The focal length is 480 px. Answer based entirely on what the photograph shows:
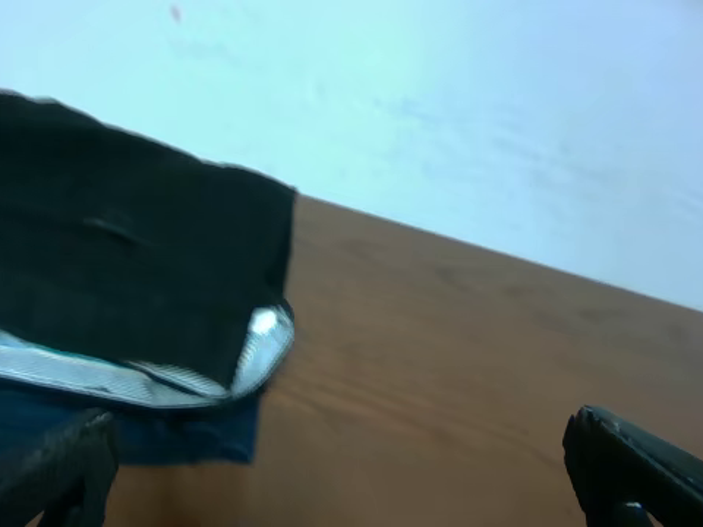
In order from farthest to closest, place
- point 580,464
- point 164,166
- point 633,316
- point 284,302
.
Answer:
point 633,316
point 164,166
point 284,302
point 580,464

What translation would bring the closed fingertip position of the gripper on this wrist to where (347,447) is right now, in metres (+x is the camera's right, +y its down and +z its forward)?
(0.000, 0.088, 0.221)

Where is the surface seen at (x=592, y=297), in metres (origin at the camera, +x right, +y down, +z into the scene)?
(0.321, 0.046, 0.636)

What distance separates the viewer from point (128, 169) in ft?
1.183

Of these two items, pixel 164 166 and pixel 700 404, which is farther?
pixel 700 404

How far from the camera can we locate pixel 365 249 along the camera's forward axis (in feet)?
1.806

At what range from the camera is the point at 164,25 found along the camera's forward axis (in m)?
0.513

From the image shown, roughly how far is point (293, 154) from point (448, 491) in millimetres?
422

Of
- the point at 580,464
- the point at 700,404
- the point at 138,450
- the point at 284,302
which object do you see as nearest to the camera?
the point at 580,464

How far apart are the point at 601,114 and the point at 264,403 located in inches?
19.85

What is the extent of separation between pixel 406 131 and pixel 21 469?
55.2 cm

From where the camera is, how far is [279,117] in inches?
22.28

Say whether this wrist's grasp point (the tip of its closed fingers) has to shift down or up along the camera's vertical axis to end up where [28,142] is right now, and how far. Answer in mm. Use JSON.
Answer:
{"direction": "up", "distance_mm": 120}

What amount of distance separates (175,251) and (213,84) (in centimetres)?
31.2

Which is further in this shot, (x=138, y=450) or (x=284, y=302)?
(x=284, y=302)

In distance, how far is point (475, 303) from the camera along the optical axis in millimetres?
525

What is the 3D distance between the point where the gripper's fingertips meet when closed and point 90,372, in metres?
0.192

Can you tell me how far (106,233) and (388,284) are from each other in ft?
0.938

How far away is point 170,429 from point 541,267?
0.552 m

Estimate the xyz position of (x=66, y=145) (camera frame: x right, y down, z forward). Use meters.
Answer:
(-0.212, -0.088, 0.349)

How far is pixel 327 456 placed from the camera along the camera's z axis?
30.4 cm

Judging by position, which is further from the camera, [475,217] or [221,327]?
[475,217]

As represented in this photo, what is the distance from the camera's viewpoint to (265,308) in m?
0.311

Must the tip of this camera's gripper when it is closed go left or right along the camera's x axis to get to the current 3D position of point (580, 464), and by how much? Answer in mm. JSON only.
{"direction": "right", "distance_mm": 47}

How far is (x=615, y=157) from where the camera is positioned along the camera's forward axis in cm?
58.7

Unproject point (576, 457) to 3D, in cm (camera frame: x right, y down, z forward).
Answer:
(4.4, 3.8, 9.3)

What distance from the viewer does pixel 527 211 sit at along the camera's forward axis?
627 mm
